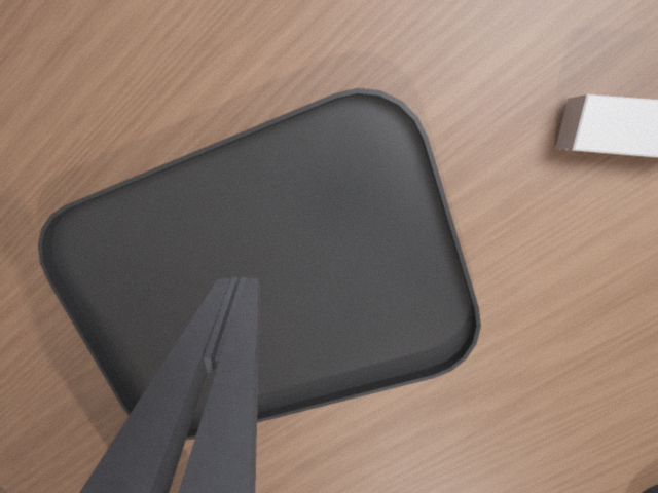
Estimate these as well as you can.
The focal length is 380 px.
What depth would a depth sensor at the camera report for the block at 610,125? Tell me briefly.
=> Approximately 197 millimeters.
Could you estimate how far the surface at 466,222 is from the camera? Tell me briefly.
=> Estimated at 239 millimeters.
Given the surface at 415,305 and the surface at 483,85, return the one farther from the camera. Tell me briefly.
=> The surface at 415,305 is the farther one.
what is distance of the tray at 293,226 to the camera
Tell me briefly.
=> Somewhere near 247 millimeters.
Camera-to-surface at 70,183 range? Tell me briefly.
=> It's 257 millimeters away.
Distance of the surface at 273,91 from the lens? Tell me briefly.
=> Maybe 228 millimeters.
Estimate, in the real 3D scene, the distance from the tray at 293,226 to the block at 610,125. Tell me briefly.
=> Approximately 184 millimeters.
